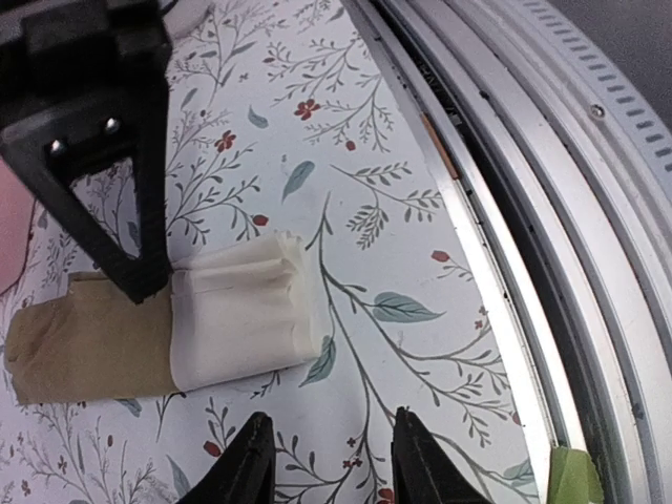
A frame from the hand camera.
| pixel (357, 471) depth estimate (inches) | 6 |
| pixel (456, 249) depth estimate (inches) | 7 |
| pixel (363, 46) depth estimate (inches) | 10 |
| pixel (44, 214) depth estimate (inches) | 11 |
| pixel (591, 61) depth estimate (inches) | 7 |
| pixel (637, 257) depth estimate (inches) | 5 |
